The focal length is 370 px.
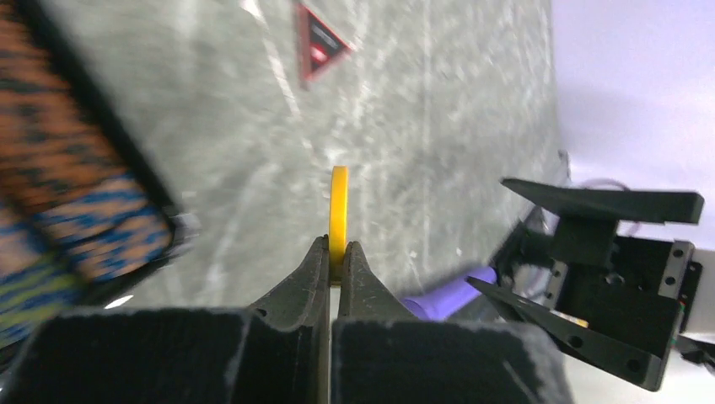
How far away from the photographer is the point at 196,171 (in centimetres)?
23.5

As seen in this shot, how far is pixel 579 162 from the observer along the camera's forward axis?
2.555 ft

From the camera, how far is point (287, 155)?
0.283 meters

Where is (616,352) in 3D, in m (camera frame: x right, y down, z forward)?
(0.169, 0.096, 0.234)

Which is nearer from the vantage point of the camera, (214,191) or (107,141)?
(107,141)

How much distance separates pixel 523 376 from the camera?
0.031 m

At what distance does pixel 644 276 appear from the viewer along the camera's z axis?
0.263 metres

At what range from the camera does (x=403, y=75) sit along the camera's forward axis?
37.1 cm

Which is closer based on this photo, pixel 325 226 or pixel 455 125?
pixel 325 226

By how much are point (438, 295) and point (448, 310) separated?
2.2 centimetres

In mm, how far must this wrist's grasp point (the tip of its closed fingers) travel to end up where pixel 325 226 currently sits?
173

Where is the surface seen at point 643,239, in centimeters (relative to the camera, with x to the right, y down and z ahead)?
(21.7, 2.7, 27.2)

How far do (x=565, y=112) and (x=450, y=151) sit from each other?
44.3 cm

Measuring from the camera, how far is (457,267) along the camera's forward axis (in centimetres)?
50.3

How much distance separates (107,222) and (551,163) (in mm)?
770

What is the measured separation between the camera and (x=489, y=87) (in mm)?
508

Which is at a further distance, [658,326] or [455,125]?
[455,125]

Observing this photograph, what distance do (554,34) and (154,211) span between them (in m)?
0.754

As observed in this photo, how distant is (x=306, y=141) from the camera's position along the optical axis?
29.5 centimetres

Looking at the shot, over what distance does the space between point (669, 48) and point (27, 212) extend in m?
0.824

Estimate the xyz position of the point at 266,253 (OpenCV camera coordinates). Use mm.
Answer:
(-70, 38, 281)

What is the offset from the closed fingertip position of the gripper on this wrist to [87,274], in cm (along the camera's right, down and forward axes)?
(-11.9, 1.5, 1.8)

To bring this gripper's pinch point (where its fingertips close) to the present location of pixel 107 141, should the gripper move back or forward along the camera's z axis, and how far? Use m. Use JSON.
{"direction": "forward", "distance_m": 0.019}

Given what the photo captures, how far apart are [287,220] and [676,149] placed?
74.0cm

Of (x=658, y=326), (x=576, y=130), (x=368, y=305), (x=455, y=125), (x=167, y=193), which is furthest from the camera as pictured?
(x=576, y=130)

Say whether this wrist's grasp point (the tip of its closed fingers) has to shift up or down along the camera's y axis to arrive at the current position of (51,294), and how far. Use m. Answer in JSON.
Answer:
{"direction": "down", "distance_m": 0.021}

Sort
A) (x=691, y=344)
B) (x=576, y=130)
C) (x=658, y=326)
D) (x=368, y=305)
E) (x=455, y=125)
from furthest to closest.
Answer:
(x=576, y=130), (x=455, y=125), (x=691, y=344), (x=658, y=326), (x=368, y=305)
